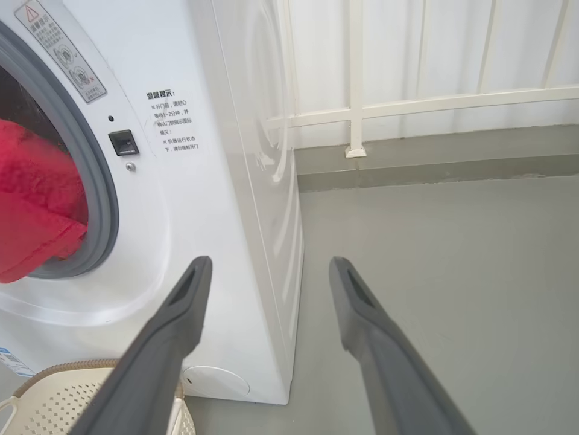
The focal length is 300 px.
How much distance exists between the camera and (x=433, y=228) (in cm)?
74.3

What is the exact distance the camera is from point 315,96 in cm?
89.0

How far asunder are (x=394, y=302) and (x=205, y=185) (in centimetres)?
47.7

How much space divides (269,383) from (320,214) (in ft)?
1.737

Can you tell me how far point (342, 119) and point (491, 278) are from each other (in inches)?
21.79

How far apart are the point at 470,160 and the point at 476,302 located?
46.3 centimetres

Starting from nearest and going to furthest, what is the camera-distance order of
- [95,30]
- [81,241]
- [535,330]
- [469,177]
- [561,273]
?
[95,30] < [81,241] < [535,330] < [561,273] < [469,177]

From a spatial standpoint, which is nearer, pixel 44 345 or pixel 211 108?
pixel 211 108

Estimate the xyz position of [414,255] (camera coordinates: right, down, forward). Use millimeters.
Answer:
(270, 84, 676)

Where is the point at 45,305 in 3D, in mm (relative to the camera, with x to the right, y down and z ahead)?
(-351, 127, 386)

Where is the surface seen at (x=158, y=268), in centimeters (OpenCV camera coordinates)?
(-13.9, 5.5, 30.3)

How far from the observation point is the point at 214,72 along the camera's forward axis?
0.201m

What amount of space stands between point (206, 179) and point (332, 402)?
1.297 feet

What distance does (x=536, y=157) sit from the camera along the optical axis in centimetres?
84.0

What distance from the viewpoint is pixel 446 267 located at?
0.639 m

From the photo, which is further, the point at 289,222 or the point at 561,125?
the point at 561,125

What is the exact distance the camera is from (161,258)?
0.292 meters

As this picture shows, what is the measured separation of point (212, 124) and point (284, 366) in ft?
1.130

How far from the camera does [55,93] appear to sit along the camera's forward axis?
0.711 feet

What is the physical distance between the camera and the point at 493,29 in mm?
792

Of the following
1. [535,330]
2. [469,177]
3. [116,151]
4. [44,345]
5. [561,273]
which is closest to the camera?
[116,151]

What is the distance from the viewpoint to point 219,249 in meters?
0.268
